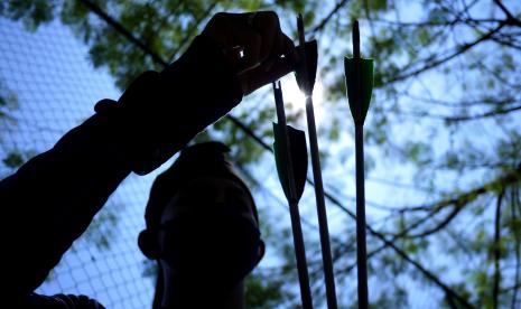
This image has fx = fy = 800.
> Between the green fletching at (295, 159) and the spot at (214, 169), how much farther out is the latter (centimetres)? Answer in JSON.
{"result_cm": 27.7}
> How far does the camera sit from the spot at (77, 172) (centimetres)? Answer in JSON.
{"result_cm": 57.3}
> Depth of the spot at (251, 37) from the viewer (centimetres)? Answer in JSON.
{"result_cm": 67.8}
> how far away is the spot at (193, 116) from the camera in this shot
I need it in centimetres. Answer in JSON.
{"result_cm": 63.2}
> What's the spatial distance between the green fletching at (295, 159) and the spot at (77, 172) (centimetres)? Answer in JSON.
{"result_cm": 24.4}
